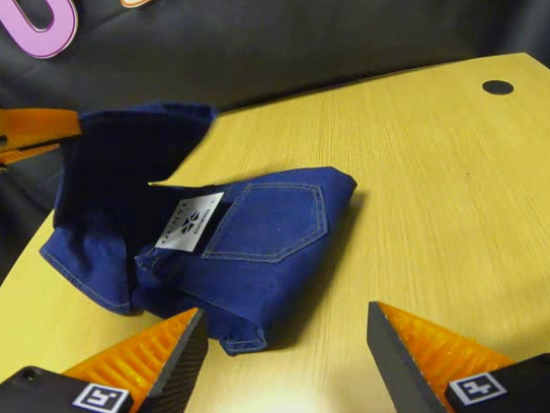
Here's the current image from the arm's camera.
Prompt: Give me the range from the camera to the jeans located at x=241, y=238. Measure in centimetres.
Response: Maybe 32.8 centimetres.

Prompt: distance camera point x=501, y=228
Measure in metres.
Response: The depth is 0.276 metres.

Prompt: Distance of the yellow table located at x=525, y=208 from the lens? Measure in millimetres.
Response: Looks like 279 millimetres.

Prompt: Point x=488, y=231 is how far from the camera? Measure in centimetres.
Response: About 28.1 centimetres from the camera.

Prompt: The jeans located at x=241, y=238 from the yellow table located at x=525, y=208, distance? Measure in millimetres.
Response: Close to 311 millimetres.

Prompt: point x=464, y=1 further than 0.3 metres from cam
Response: yes

